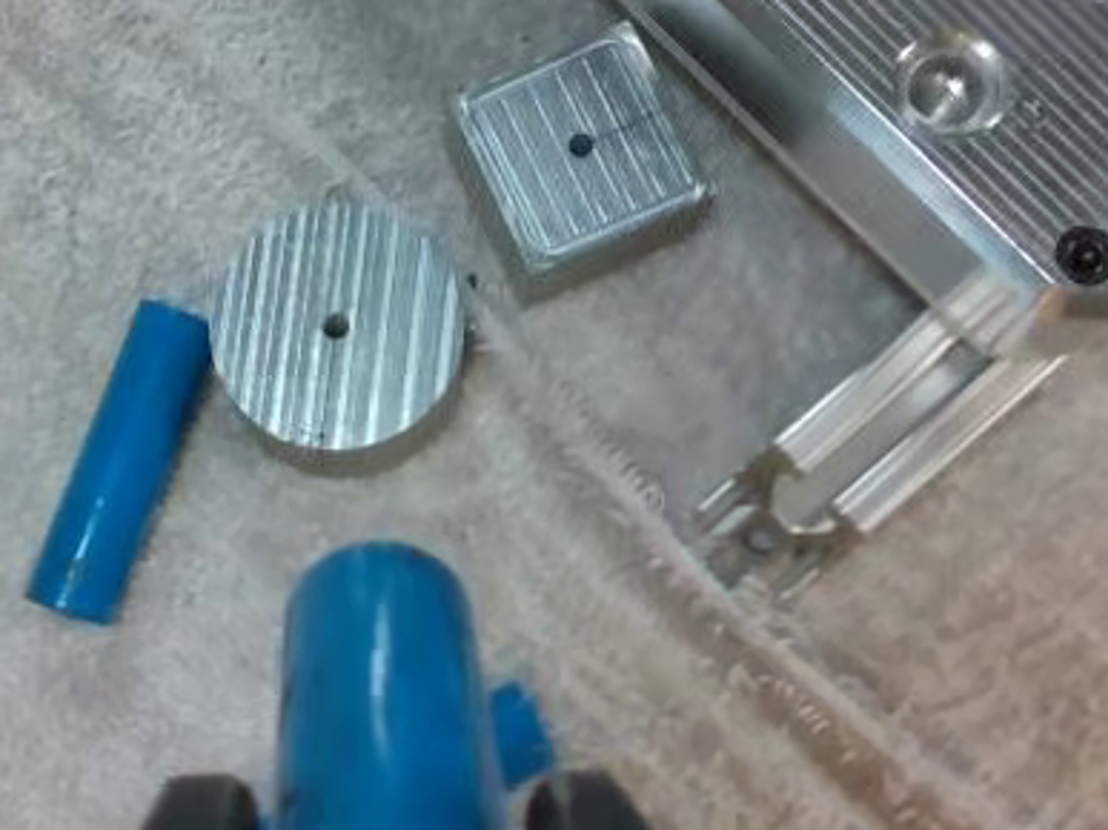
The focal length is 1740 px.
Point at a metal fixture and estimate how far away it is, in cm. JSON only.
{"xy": [579, 167], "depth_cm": 33.6}
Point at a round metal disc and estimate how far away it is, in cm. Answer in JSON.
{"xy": [339, 330], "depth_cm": 33.4}
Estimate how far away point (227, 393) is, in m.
0.332
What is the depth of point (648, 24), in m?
0.347
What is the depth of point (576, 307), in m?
0.359
